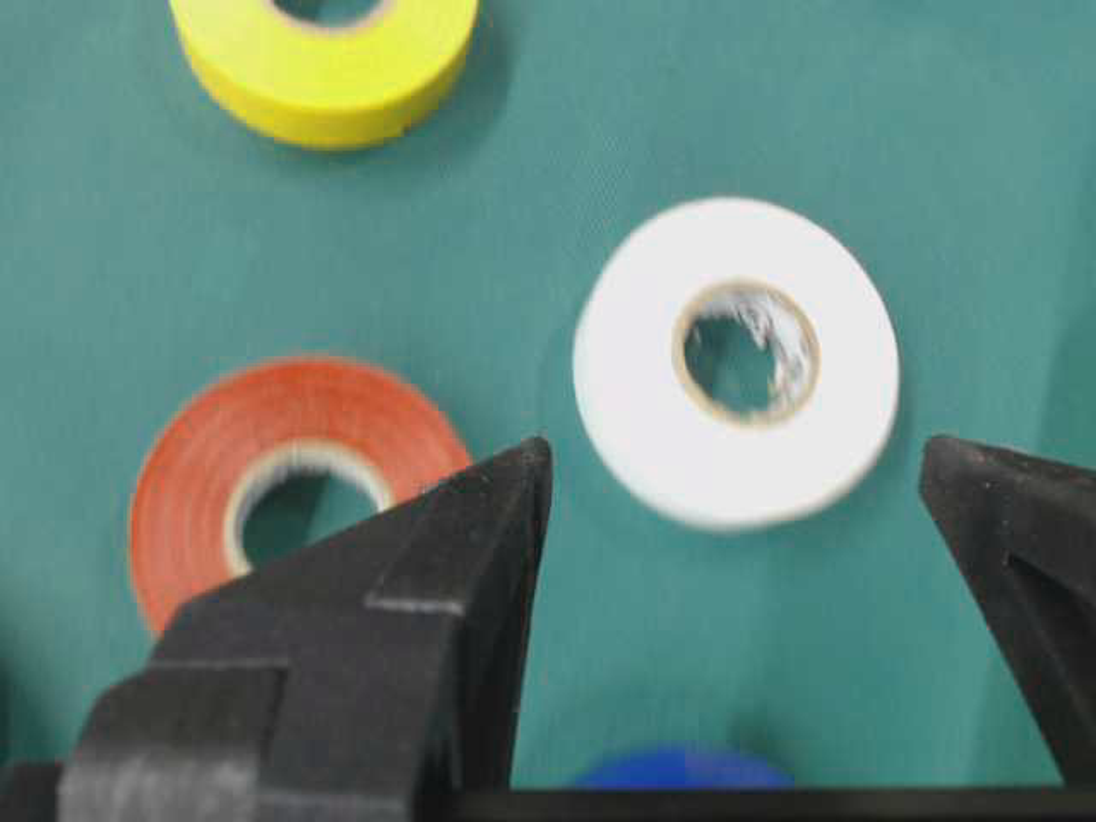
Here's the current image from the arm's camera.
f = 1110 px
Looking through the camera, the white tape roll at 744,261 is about 268 mm away.
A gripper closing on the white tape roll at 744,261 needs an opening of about 78 mm.
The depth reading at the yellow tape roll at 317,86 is 263 mm.
